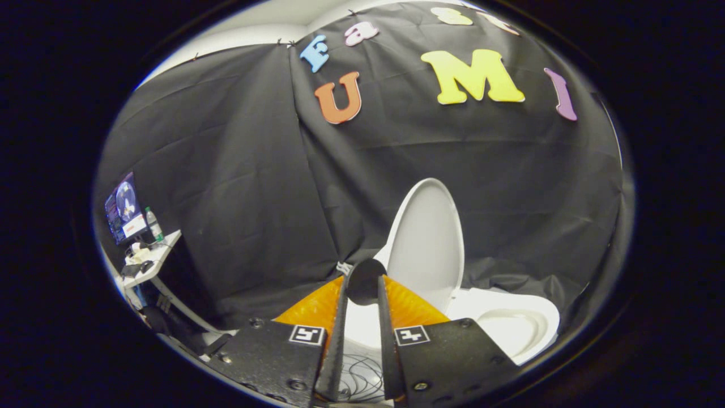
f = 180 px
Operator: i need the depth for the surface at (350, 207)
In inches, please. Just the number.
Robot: 53.2
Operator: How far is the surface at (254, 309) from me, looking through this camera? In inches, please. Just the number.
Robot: 36.7
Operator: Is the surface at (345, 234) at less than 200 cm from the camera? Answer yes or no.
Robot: Yes.
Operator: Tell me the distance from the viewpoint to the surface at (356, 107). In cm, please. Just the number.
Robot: 87.5
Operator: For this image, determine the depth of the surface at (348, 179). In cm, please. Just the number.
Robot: 120.4
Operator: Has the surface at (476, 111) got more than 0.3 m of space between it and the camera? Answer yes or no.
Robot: Yes.
